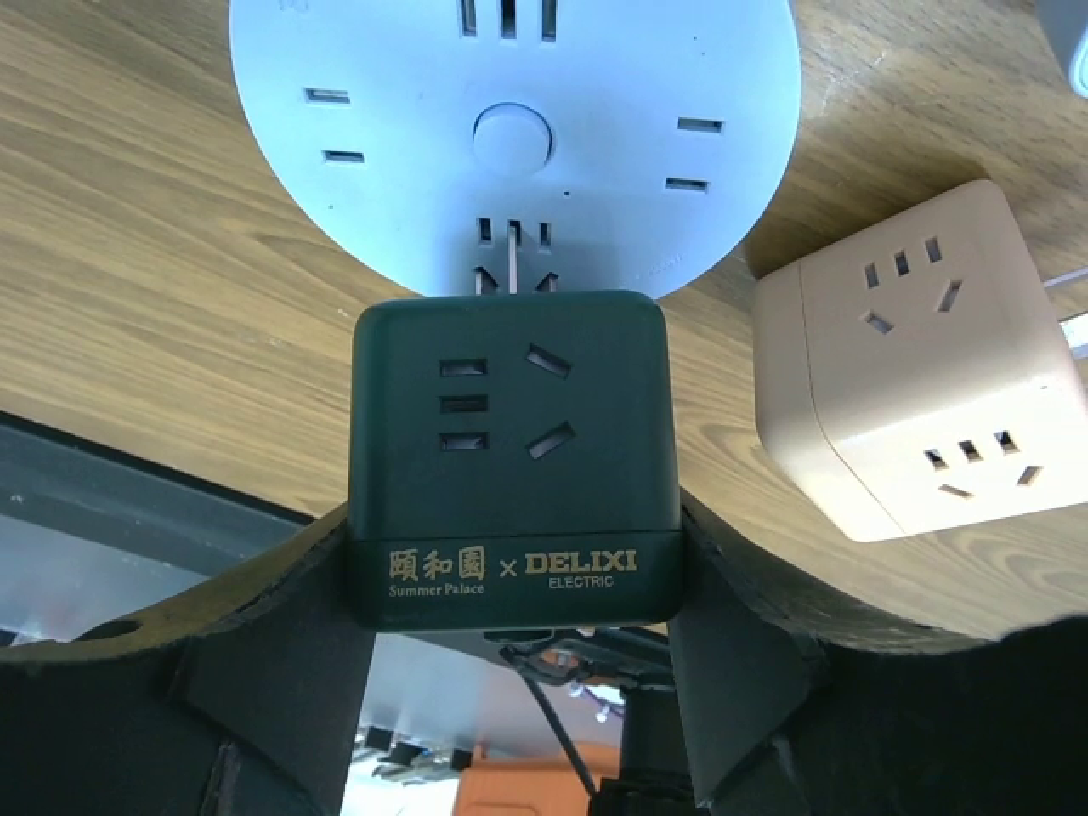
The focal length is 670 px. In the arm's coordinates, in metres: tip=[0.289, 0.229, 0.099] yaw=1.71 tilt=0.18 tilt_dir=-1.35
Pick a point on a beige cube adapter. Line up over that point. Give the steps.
Beige cube adapter: pixel (918, 356)
Spot straight below the gripper: (571, 290)
Error right in the picture ≈ 0.074 m
Error up in the picture ≈ 0.034 m (measured in the arm's xy plane; from this camera angle, the point appears below the landing spot)
Picture right, in the arm's axes = (cos(yaw), sin(yaw)) = (cos(1.71), sin(1.71)) = (-0.139, 0.990)
Picture up, in the arm's axes = (-sin(yaw), cos(yaw)) = (-0.990, -0.139)
Move = error right × picture right + error up × picture up = 0.074 × (-0.139, 0.990) + 0.034 × (-0.990, -0.139) = (-0.044, 0.069) m
New position = tip + move = (0.289, 0.229) + (-0.044, 0.069) = (0.245, 0.298) m
Length of the move = √((-0.044)² + 0.069²) = 0.082 m
Already lined up (within 0.02 m)? 0.082 ≥ 0.02, so no
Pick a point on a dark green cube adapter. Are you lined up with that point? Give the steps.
Dark green cube adapter: pixel (512, 451)
Spot straight below the gripper: (571, 290)
Error right in the picture ≈ 0.002 m
Error up in the picture ≈ 0.036 m (measured in the arm's xy plane; from this camera angle, the point appears below the landing spot)
Picture right, in the arm's axes = (cos(yaw), sin(yaw)) = (cos(1.71), sin(1.71)) = (-0.139, 0.990)
Picture up, in the arm's axes = (-sin(yaw), cos(yaw)) = (-0.990, -0.139)
Move = error right × picture right + error up × picture up = 0.002 × (-0.139, 0.990) + 0.036 × (-0.990, -0.139) = (-0.036, -0.003) m
New position = tip + move = (0.289, 0.229) + (-0.036, -0.003) = (0.253, 0.226) m
Length of the move = √((-0.036)² + (-0.003)²) = 0.036 m
Lined up (within 0.02 m)? 0.036 ≥ 0.02, so no
